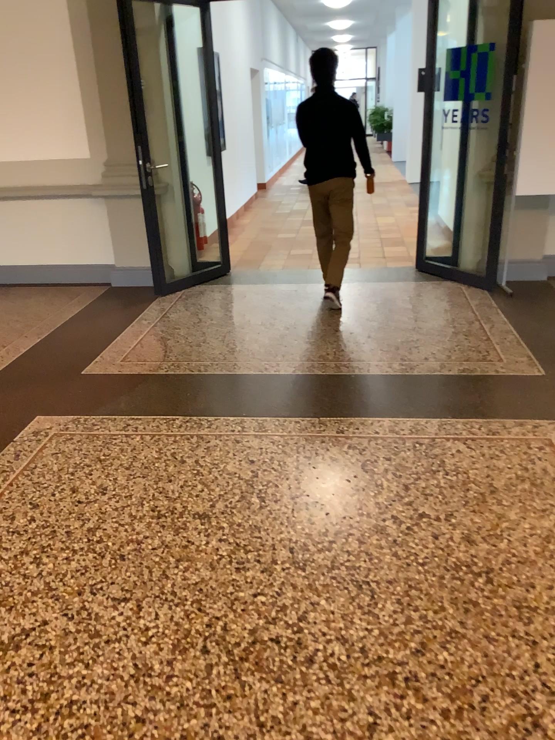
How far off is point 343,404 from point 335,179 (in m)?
2.07

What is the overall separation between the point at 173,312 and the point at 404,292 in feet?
6.10

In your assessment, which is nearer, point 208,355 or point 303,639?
point 303,639

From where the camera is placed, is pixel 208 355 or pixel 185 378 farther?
pixel 208 355

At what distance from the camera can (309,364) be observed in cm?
371

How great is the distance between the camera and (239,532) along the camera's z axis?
2277 millimetres

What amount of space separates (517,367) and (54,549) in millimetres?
2665

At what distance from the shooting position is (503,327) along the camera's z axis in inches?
165

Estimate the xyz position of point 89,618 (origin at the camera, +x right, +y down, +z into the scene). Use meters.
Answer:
(-0.58, 0.80, 1.91)

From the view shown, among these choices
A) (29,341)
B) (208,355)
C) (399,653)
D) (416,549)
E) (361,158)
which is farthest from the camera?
(361,158)

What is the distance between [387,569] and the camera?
206 centimetres

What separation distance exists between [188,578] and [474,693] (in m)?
0.94

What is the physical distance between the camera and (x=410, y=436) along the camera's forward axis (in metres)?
2.87

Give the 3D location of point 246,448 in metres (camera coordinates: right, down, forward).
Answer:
(-0.14, 0.40, 2.84)

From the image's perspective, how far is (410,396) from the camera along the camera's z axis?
129 inches

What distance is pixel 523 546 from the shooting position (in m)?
2.14

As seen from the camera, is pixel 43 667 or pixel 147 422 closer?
pixel 43 667

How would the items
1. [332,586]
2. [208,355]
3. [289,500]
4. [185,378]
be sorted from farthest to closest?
[208,355], [185,378], [289,500], [332,586]

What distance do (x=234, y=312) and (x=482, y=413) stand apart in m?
2.21

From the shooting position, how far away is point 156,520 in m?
2.36

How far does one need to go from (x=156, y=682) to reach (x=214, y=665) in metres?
0.16

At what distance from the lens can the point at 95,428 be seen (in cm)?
308

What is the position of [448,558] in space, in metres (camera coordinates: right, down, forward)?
(0.59, 0.67, 2.10)
